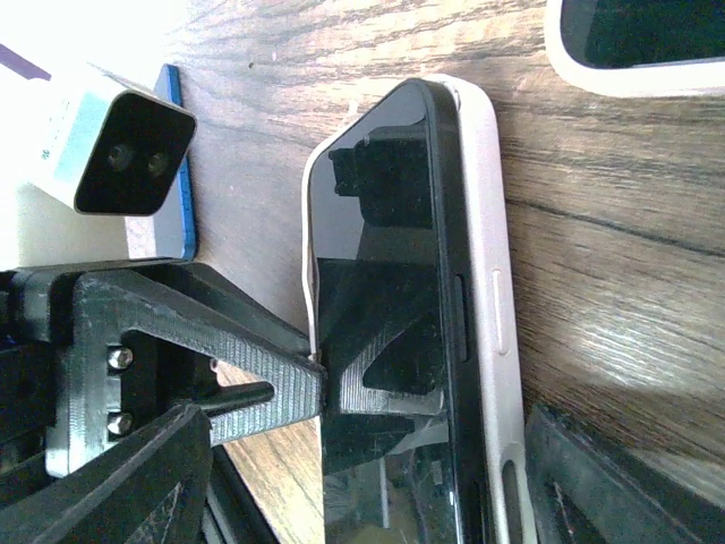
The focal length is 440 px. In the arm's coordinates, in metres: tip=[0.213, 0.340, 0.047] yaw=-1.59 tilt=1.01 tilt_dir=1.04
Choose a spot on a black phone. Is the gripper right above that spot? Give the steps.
Black phone: at (403, 453)
Where the gripper would land: (408, 421)
Error right in the image ≈ -0.002 m
Error up in the image ≈ -0.008 m
Image right, in the arm's axes = (cos(yaw), sin(yaw)) = (cos(-1.59), sin(-1.59)) = (-0.019, -1.000)
Image up, in the arm's axes = (-sin(yaw), cos(yaw)) = (1.000, -0.019)
Move = error right × image right + error up × image up = -0.002 × (-0.019, -1.000) + (-0.008) × (1.000, -0.019) = (-0.008, 0.002) m
Target = tip + move = (0.213, 0.340) + (-0.008, 0.002) = (0.205, 0.342) m
Length of the move = √((-0.008)² + 0.002²) = 0.008 m
Lined up (within 0.02 m)? 0.008 < 0.02, so yes
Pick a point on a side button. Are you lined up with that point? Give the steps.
Side button: at (502, 299)
Where the gripper would land: (408, 421)
Error right in the image ≈ 0.019 m
Error up in the image ≈ 0.028 m
Image right, in the arm's axes = (cos(yaw), sin(yaw)) = (cos(-1.59), sin(-1.59)) = (-0.019, -1.000)
Image up, in the arm's axes = (-sin(yaw), cos(yaw)) = (1.000, -0.019)
Move = error right × image right + error up × image up = 0.019 × (-0.019, -1.000) + 0.028 × (1.000, -0.019) = (0.028, -0.020) m
Target = tip + move = (0.213, 0.340) + (0.028, -0.020) = (0.241, 0.320) m
Length of the move = √(0.028² + (-0.020)²) = 0.034 m
Lined up (within 0.02 m)? 0.034 ≥ 0.02, so no
